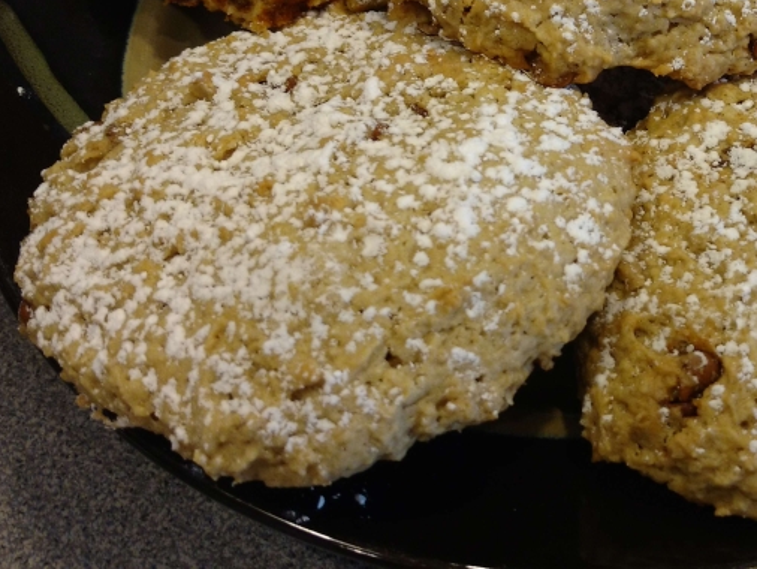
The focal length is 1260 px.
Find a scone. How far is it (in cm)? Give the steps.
Position in the image: (322, 246)
Edges: (26, 304), (627, 187)
Span in pixels = sqrt((627 - 26)**2 + (304 - 187)**2) = 612 px
Actual span ~ 10.2 cm
Distance = focal length * actual span / span in pixels = 1260 * 10.2 / 612 = 21.0 cm
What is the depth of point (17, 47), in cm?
25.9
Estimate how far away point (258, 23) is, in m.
0.249
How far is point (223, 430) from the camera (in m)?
0.200
